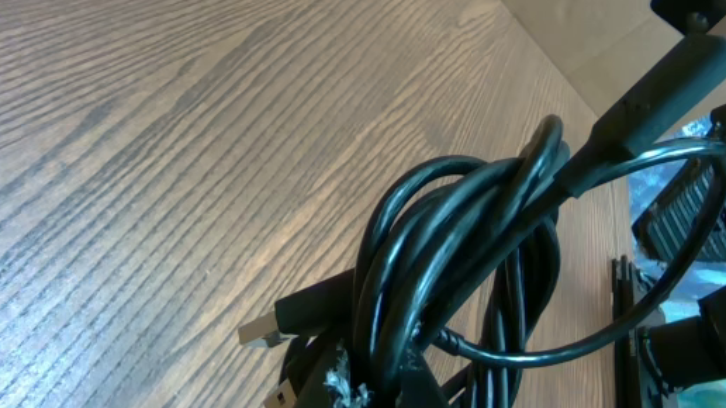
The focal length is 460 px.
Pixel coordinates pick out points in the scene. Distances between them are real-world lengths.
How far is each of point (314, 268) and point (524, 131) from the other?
0.43m

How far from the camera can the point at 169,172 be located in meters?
0.26

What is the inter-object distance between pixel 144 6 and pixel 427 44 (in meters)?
0.34

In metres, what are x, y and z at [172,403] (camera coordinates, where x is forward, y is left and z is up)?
(0.212, 0.086, -0.091)

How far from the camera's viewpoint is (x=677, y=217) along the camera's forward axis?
0.15 meters

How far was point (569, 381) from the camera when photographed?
0.41 metres

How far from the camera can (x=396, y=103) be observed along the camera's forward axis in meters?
0.45

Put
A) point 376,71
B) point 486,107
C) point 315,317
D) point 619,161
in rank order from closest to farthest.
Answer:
point 619,161, point 315,317, point 376,71, point 486,107

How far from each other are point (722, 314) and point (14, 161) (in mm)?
533

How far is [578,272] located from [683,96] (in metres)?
0.50

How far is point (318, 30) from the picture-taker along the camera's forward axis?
0.42 meters

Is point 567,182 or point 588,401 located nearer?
point 567,182

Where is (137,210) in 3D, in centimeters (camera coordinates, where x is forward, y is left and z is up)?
(24.2, 11.7, -0.3)

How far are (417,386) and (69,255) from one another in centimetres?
20.2

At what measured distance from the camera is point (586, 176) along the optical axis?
0.09 m

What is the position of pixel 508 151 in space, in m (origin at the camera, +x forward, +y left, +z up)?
(0.559, -0.181, 0.065)

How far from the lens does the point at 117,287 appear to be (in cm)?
22.0

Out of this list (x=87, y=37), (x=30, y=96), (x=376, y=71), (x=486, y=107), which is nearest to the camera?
(x=30, y=96)

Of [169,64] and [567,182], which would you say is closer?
[567,182]

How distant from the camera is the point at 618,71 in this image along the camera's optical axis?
2.739ft

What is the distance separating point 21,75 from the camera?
0.24 meters

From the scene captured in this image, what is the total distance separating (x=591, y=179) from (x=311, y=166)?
0.860 feet

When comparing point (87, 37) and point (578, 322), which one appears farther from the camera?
point (578, 322)
